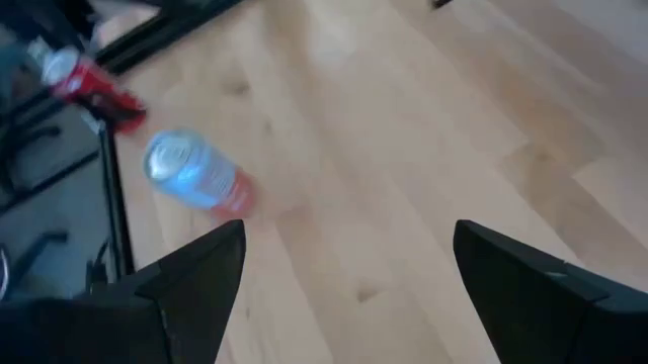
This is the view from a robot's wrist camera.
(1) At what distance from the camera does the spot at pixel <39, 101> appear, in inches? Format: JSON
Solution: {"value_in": 23.7}
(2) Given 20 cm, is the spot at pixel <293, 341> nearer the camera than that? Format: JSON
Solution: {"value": false}
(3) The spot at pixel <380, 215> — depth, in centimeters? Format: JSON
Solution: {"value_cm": 35.0}
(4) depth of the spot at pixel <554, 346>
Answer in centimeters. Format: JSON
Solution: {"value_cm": 6.8}
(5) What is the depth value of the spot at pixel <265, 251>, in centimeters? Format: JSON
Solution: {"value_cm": 37.1}
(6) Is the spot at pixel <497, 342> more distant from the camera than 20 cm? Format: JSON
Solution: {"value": false}
